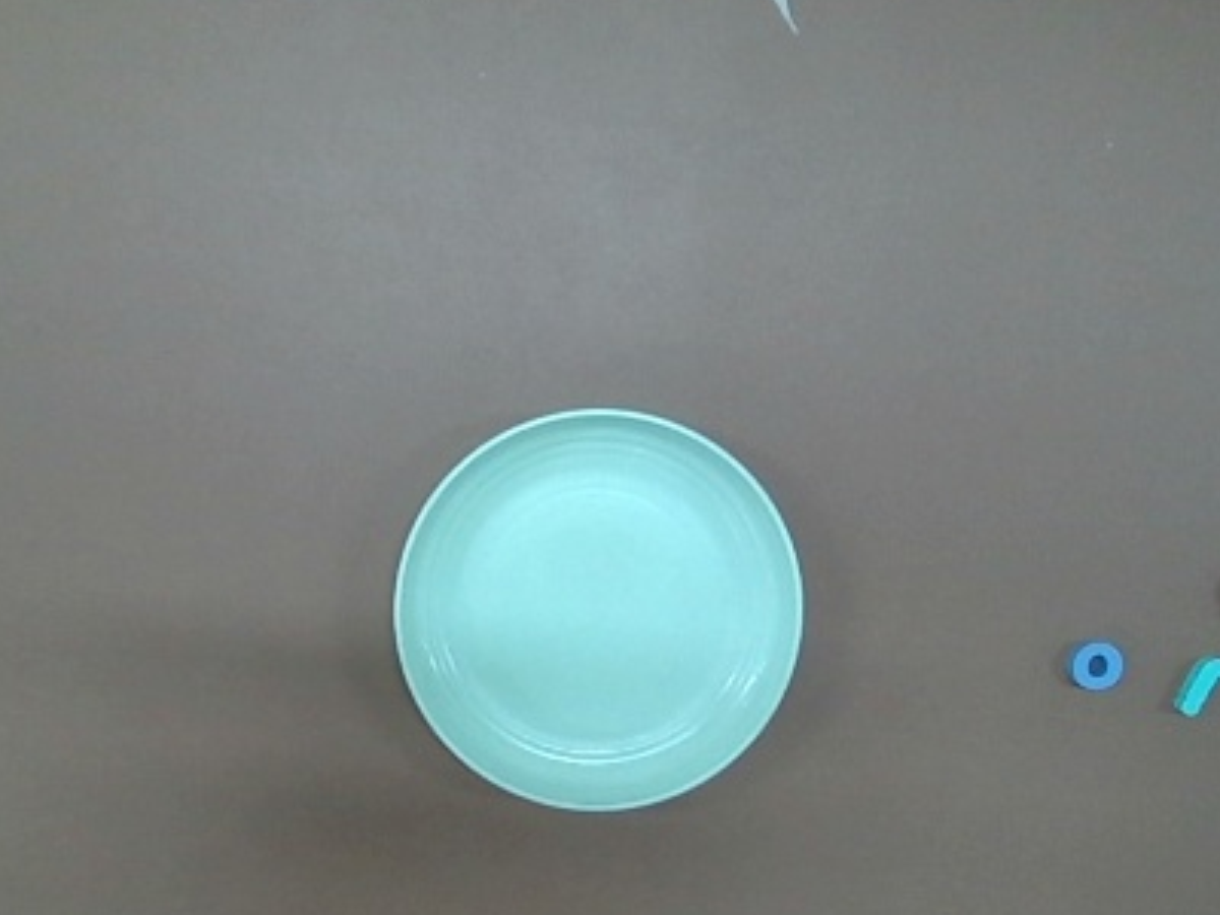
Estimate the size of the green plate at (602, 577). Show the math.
Physical size ≈ 19.7 cm
Edge pixels: (394, 610), (800, 610)
Size in pixels = 800 − 394 = 406 px
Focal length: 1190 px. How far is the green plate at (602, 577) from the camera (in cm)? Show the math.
Distance = focal length × physical size ÷ size in pixels = 1190 × 19.7 ÷ 406 = 57.7 cm
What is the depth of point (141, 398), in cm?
59.0
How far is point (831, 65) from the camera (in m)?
0.56
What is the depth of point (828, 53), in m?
0.56
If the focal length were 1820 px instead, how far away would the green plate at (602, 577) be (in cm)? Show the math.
Distance = focal length × physical size ÷ size in pixels = 1820 × 19.7 ÷ 406 = 88.3 cm
